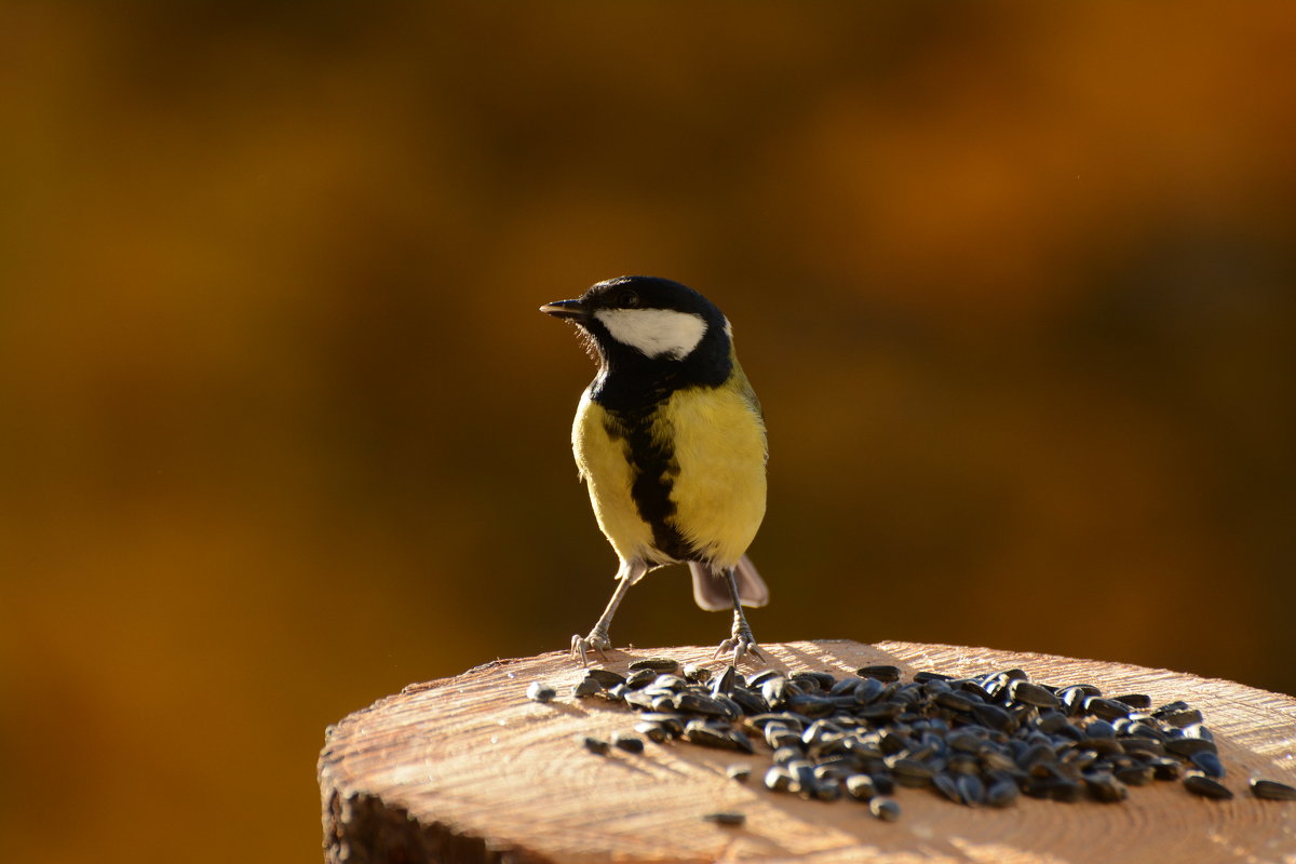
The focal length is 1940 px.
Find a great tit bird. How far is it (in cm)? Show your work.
Pixel: (670, 447)
Endpoints: (636, 277), (717, 655)
Apparent size = √((717 - 636)² + (655 - 277)²) = 387 px
True size ≈ 8.2 cm
Depth = focal length · true size / apparent size = 1940 · 8.2 / 387 = 41.1 cm
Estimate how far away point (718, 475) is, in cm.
40.8
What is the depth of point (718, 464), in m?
0.408
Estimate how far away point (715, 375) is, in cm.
41.5
